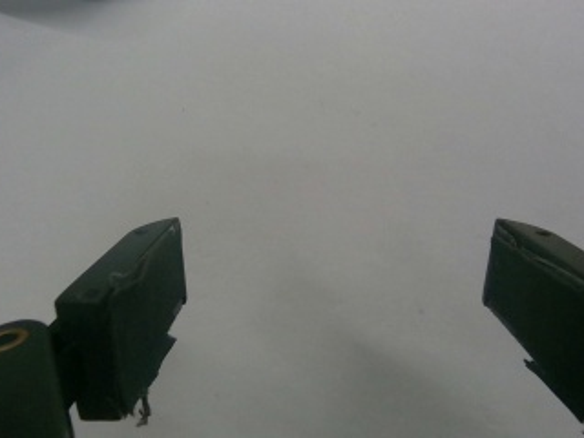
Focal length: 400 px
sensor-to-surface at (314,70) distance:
8.5 in.
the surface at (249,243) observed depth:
6.2 in.
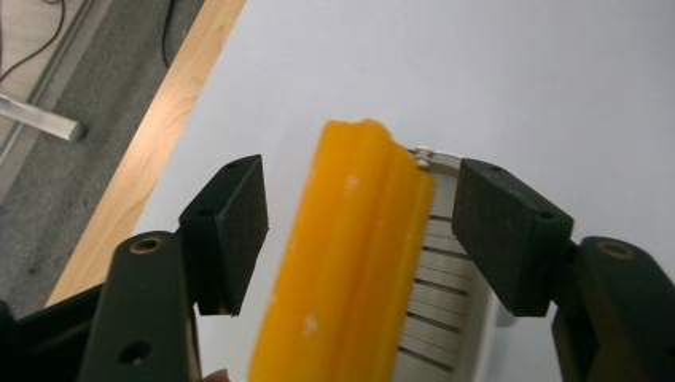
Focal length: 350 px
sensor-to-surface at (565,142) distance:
8.2 in.
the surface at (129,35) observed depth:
48.2 in.
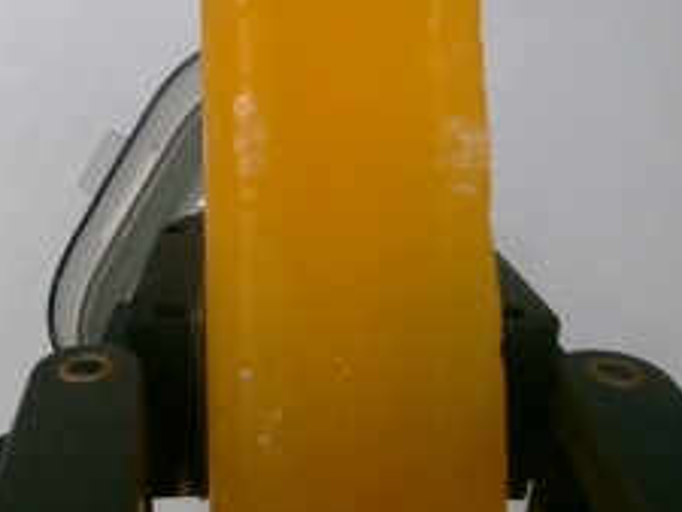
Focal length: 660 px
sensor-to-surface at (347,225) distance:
3.0 in.
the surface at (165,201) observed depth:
8.9 in.
